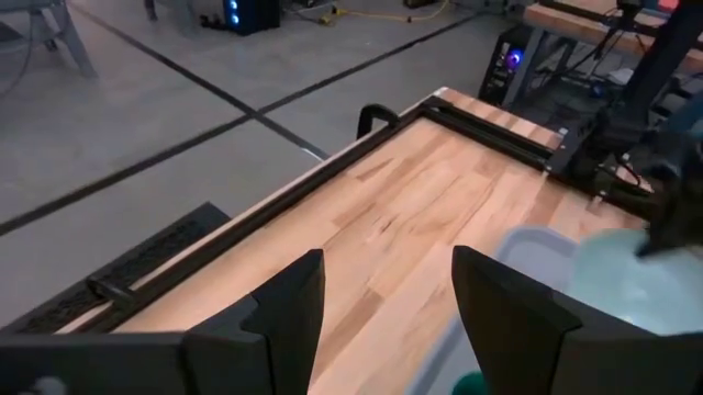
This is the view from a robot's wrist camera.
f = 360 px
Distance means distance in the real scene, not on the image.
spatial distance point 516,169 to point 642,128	9 inches.
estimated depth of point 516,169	30 inches.
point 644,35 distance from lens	62 inches.
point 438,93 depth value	39 inches.
